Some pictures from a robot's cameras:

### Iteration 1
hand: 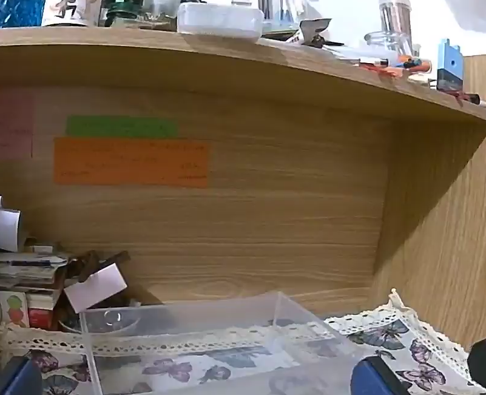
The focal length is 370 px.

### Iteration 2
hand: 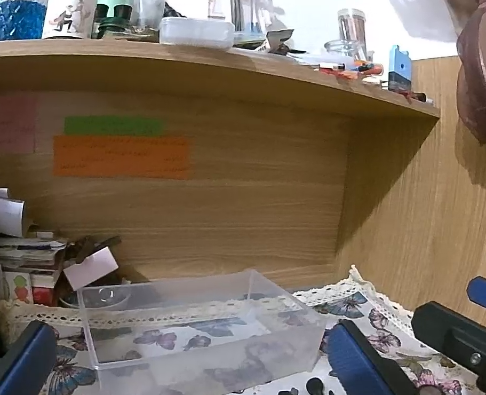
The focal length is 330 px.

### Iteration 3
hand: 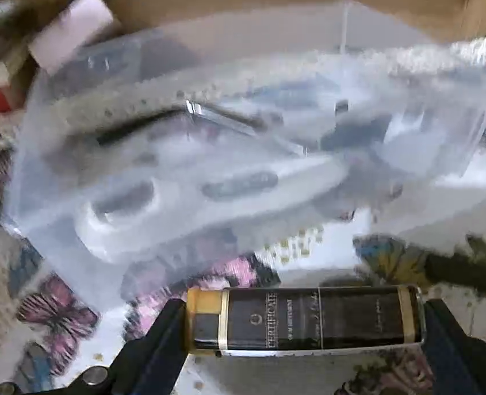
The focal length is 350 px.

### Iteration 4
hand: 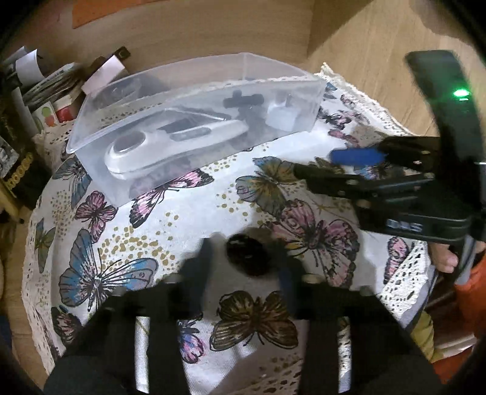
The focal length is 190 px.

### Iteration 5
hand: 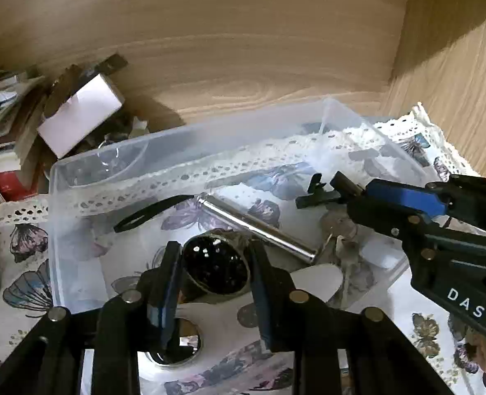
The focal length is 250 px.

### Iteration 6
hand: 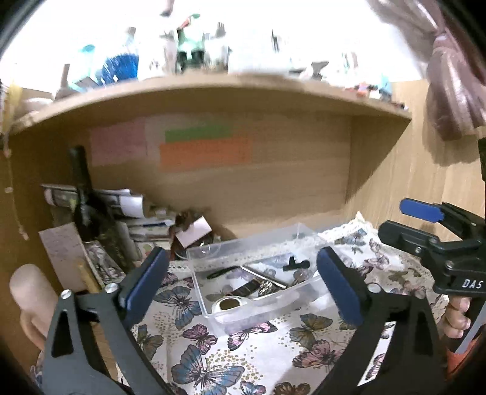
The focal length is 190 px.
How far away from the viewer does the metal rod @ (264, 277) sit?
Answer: 33.1 centimeters
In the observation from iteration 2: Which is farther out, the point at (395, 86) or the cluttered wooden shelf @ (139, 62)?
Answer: the point at (395, 86)
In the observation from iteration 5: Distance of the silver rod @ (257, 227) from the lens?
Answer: 19.4 centimeters
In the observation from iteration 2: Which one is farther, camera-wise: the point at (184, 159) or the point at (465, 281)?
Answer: the point at (184, 159)
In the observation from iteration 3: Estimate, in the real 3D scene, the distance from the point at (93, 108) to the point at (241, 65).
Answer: 12.9 centimeters
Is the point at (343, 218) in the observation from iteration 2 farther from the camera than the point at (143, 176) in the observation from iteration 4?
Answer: yes
